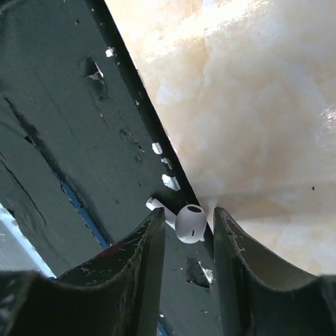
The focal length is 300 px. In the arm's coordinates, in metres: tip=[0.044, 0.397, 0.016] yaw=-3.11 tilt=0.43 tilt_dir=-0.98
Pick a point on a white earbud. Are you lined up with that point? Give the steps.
White earbud: pixel (190, 223)
Going straight down, the gripper lands at: (189, 211)
Offset right in the picture ≈ 0.001 m
Offset up in the picture ≈ -0.005 m
Picture right, in the arm's axes = (cos(yaw), sin(yaw)) = (cos(-3.11), sin(-3.11)) = (-1.000, -0.032)
Picture up, in the arm's axes = (-sin(yaw), cos(yaw)) = (0.032, -1.000)
Move = offset right × picture right + offset up × picture up = 0.001 × (-1.000, -0.032) + (-0.005) × (0.032, -1.000) = (-0.001, 0.005) m
New position = tip + move = (0.044, 0.397) + (-0.001, 0.005) = (0.043, 0.402) m
Distance to move = √((-0.001)² + 0.005²) = 0.005 m
Lined up (within 0.02 m)? 0.005 < 0.02, so yes
